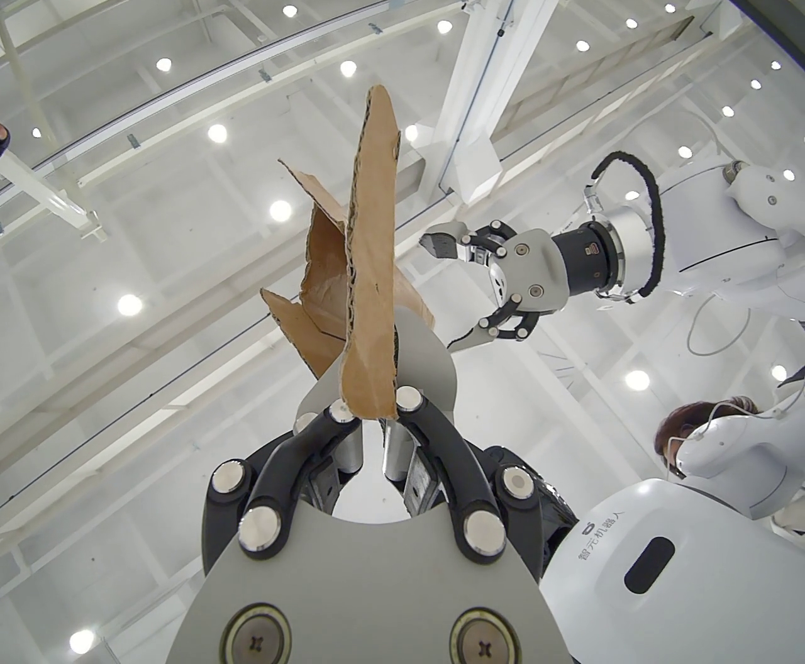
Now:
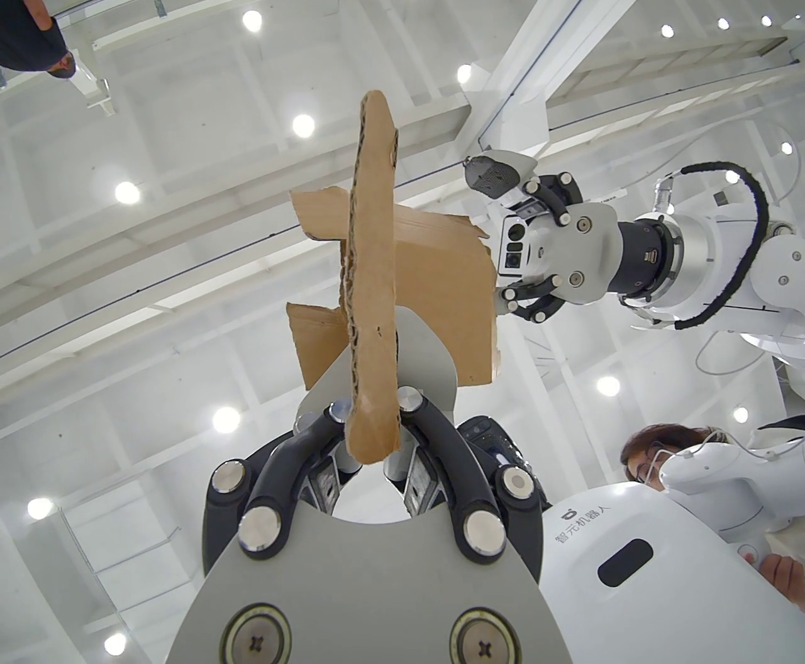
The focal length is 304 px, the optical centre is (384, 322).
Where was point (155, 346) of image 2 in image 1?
[174, 447]
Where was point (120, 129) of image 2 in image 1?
[115, 249]
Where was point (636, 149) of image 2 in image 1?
[587, 154]
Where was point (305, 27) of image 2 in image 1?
[265, 128]
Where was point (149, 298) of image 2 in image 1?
[162, 399]
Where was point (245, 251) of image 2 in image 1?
[247, 335]
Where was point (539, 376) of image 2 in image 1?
[562, 389]
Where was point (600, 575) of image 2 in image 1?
[627, 584]
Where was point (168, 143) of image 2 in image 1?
[161, 252]
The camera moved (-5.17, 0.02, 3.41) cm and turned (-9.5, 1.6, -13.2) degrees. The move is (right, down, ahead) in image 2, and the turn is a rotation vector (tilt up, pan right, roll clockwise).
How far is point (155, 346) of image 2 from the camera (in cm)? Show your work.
Same point in image 1: (174, 447)
Lens distortion: small
Corrected for the turn = (174, 447) rotated by (9.5, -1.6, 13.2) degrees = (153, 344)
Shift in x = 153 - 155 = -2 px, too small to triangulate
Depth by eye ≈ 381.1 cm
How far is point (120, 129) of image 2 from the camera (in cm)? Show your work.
Same point in image 1: (115, 249)
Lens distortion: too large to triangulate
Depth by eye ≈ 326.1 cm
